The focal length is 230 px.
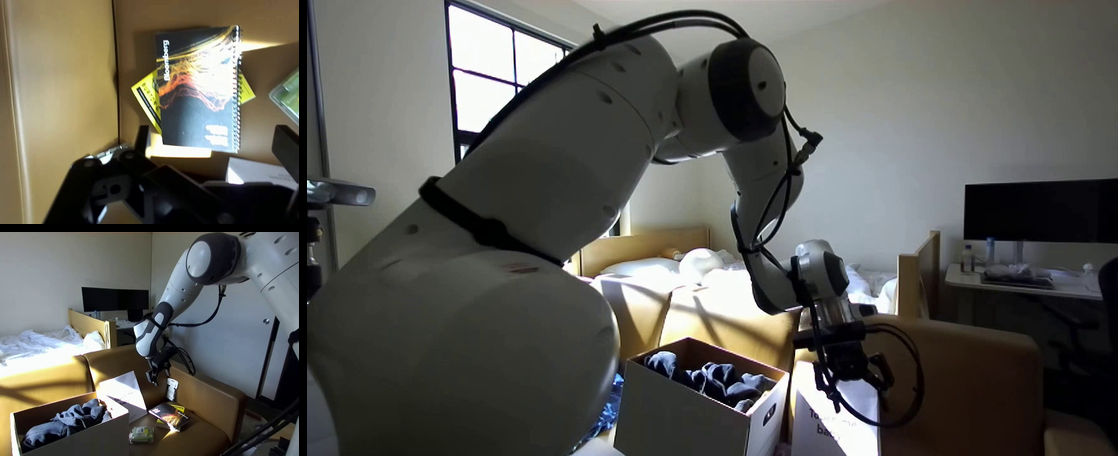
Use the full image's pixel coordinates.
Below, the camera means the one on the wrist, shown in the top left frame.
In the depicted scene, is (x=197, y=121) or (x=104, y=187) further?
(x=197, y=121)

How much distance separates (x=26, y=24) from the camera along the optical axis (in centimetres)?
35.7

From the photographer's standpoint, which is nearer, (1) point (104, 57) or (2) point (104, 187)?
(2) point (104, 187)

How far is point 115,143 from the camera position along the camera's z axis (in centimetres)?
60.5

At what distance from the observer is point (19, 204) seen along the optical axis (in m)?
0.401

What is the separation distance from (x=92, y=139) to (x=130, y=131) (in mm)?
104

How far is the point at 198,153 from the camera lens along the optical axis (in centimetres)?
50.6

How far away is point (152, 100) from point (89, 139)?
0.169 metres

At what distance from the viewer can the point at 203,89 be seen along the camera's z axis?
41.4 cm

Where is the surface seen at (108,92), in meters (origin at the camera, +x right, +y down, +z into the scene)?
(-0.098, -0.047, 0.563)

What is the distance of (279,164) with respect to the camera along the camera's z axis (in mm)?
440

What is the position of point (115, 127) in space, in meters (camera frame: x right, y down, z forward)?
(-0.087, 0.040, 0.602)

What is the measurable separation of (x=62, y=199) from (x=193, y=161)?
18.26 inches

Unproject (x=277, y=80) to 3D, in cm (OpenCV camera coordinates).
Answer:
(23.5, -5.9, 40.0)

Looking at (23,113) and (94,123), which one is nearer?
(23,113)

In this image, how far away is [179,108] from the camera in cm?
44.4

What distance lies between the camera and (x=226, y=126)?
0.413 m

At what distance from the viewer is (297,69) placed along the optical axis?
379mm

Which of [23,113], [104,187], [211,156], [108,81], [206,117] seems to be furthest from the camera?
[108,81]

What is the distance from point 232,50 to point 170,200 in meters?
0.348

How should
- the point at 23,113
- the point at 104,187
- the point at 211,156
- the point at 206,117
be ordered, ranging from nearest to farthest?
the point at 104,187 → the point at 23,113 → the point at 206,117 → the point at 211,156

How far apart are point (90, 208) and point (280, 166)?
1.520 ft

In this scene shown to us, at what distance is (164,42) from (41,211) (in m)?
0.377
